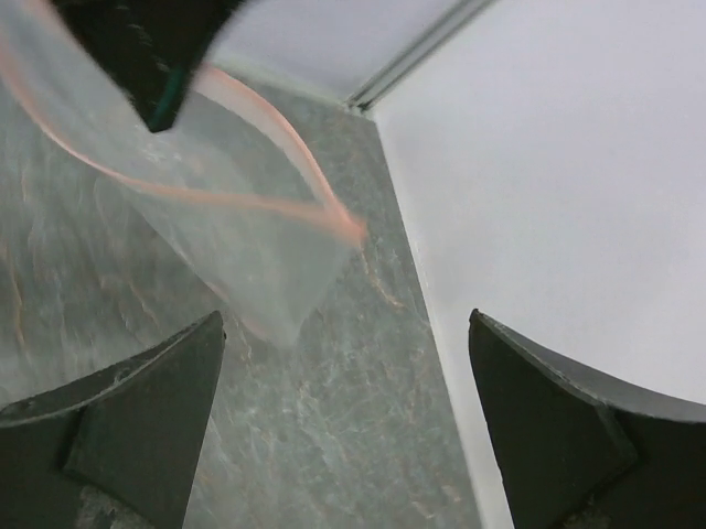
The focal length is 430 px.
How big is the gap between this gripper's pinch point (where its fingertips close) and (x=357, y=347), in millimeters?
424

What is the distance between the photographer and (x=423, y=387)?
0.621 m

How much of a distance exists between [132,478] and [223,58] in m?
0.620

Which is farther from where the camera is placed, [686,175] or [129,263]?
[686,175]

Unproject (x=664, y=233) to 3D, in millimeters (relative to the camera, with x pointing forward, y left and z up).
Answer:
(487, -358, 37)

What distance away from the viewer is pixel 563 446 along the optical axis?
0.084 metres

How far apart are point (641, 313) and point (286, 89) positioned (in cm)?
56.3

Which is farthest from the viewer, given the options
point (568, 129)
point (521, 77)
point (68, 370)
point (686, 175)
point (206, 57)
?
point (521, 77)

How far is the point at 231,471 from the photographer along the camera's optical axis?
0.403 metres

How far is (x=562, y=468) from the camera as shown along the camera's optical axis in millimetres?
85

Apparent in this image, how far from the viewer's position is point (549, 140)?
1.905 feet

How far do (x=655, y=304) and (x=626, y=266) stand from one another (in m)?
0.054

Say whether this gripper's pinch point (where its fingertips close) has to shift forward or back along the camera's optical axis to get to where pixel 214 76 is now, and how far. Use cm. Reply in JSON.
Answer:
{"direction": "forward", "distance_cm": 6.4}

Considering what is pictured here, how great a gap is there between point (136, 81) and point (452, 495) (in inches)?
23.88

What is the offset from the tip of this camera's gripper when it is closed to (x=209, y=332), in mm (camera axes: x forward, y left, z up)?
(-15, 42, 0)

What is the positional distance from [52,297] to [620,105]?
644 millimetres

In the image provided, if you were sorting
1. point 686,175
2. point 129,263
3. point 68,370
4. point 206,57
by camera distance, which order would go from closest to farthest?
1. point 206,57
2. point 68,370
3. point 129,263
4. point 686,175

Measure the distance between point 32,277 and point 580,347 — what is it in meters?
0.595

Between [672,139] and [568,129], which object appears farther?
[568,129]

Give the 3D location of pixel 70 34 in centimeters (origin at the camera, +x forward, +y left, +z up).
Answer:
(17.3, 11.4, 9.3)

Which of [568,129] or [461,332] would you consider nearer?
[568,129]

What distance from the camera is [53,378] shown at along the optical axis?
1.107 feet

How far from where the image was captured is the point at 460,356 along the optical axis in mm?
661

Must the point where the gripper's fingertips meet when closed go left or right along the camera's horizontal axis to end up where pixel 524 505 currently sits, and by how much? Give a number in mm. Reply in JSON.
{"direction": "right", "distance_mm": 44}

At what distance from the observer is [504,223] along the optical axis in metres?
0.621

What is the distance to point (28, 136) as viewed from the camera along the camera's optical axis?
1.268 feet

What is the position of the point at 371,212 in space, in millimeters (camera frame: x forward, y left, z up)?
(681, -32, 84)
